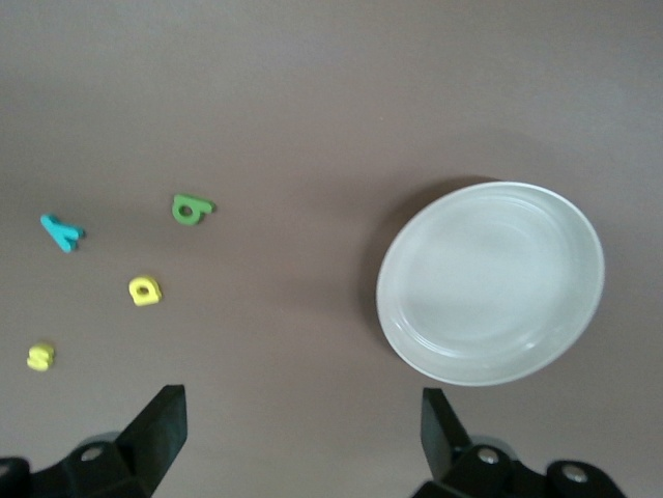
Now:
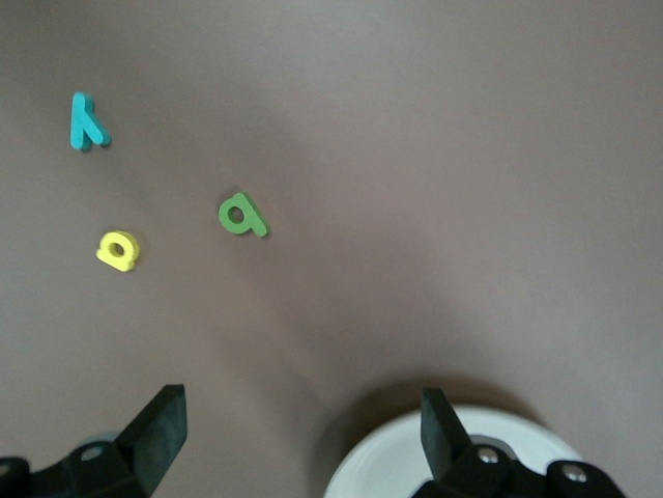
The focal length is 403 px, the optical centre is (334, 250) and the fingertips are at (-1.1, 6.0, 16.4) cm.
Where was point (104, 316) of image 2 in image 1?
[172, 338]
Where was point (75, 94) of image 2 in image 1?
[41, 219]
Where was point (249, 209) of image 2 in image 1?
[189, 201]
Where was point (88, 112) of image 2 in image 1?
[56, 223]
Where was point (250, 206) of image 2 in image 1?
[188, 199]
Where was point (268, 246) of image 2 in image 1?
[221, 214]
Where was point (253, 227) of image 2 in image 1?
[202, 210]
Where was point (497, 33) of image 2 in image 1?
out of view
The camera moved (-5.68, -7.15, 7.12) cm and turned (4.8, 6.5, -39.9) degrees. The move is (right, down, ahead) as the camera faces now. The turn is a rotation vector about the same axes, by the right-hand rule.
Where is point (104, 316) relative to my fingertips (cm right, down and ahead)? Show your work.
Same point in image 1: (172, 338)
Lens distortion: small
With the camera's turn undone = (172, 338) rotated by (-4.8, -6.5, 39.9) degrees = (85, 227)
Shift in y = 227 - 316 = -89 px
Pixels from centre = 227 - 250 = -23 px
Depth = (focal length × move down - pixels from centre × move ahead) / shift = (403 × (-7.15) - (-23) × 7.12) / (-89) = (-2881.45 - (-163.76)) / (-89) = -2717.69 / (-89) = 30.5 cm
Right of the camera ≈ -17.6 cm
Down from the camera ≈ 5.1 cm
Offset = (right, down, depth) - fingertips = (-17.6, 5.1, 30.5) - (-1.1, 6.0, 16.4) = (-16.5, -0.9, 14.1) cm
Is that point where the fingertips would close? no
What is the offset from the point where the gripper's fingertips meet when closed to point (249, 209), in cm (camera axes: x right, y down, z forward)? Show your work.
Same point in image 1: (189, 201)
Lens distortion: small
With the camera's turn undone = (189, 201) rotated by (-4.8, -6.5, 39.9) degrees = (198, 132)
Shift in y = 132 - 209 = -77 px
Pixels from centre = 132 - 250 = -118 px
Depth = (focal length × move down - pixels from centre × move ahead) / shift = (403 × (-7.15) - (-118) × 7.12) / (-77) = (-2881.45 - (-840.16)) / (-77) = -2041.29 / (-77) = 26.5 cm
Right of the camera = (x - centre x) × depth / focal length = (249 - 334) × 26.5 / 403 = -5.6 cm
Down from the camera = (y - centre y) × depth / focal length = (209 - 250) × 26.5 / 403 = -2.7 cm
Offset = (right, down, depth) - fingertips = (-5.6, -2.7, 26.5) - (-1.1, 6.0, 16.4) = (-4.5, -8.7, 10.1) cm
Is that point where the fingertips would close? no
